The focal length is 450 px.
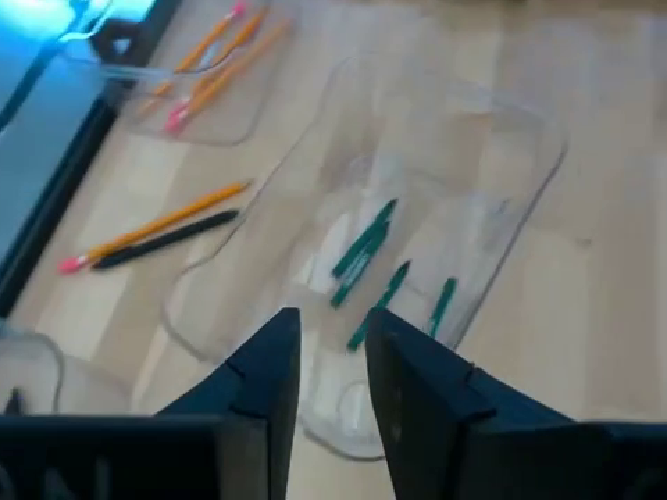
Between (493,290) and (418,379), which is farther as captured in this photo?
(493,290)

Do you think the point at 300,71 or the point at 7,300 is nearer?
the point at 7,300

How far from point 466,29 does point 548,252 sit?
26.8 centimetres

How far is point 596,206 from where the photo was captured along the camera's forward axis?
39.5 centimetres

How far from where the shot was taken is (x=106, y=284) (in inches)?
15.66

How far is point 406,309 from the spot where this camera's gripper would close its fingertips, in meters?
0.27

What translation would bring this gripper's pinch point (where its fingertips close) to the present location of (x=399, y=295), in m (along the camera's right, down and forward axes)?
(0.052, 0.017, 0.263)

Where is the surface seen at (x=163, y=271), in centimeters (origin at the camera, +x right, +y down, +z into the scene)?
(-15.6, 2.0, 40.0)

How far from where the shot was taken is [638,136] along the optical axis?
1.388 ft

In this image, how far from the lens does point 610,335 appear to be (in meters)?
0.35

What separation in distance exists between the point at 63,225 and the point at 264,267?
0.711ft

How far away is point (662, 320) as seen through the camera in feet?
1.15

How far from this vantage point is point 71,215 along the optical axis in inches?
17.02

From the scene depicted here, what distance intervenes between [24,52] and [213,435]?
760 millimetres

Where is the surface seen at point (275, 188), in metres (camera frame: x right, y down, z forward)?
(-0.056, -0.059, 0.428)

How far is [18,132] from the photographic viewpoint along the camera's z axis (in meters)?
0.51

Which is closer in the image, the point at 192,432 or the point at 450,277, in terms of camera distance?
the point at 192,432

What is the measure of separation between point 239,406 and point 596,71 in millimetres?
518

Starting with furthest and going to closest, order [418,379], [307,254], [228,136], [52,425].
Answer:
[228,136], [307,254], [418,379], [52,425]

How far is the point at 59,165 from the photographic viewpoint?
0.44 metres

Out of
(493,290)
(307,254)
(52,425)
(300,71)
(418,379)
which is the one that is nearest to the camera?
(52,425)

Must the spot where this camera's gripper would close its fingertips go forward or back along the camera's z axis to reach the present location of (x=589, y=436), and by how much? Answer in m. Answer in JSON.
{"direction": "back", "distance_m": 0.073}

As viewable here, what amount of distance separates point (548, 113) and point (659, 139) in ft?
0.30

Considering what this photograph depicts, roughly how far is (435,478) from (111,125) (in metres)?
0.52

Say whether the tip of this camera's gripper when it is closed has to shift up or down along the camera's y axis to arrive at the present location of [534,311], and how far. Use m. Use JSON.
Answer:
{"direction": "down", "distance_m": 0.027}

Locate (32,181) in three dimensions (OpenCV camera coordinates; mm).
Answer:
(-335, -77, 471)

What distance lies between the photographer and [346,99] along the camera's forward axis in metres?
0.47
